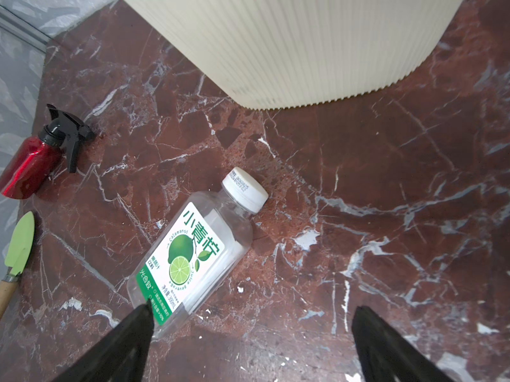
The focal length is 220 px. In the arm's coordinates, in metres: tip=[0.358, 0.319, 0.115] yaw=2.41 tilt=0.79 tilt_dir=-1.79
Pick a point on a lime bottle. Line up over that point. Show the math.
Lime bottle: at (203, 243)
Spot straight below the gripper: (300, 277)
Error right in the image ~ -0.069 m
Error up in the image ~ 0.027 m
Image right, in the arm's axes = (cos(yaw), sin(yaw)) = (cos(2.41), sin(2.41)) = (-0.744, 0.668)
Image up, in the arm's axes = (-sin(yaw), cos(yaw)) = (-0.668, -0.744)
Move = error right * image right + error up * image up = -0.069 * (-0.744, 0.668) + 0.027 * (-0.668, -0.744) = (0.033, -0.066) m
New position = tip + move = (0.358, 0.319) + (0.033, -0.066) = (0.391, 0.253) m
Length of the move = sqrt(0.033**2 + (-0.066)**2) = 0.074 m
Lined up to begin with (within 0.02 m)? 0.074 >= 0.02, so no
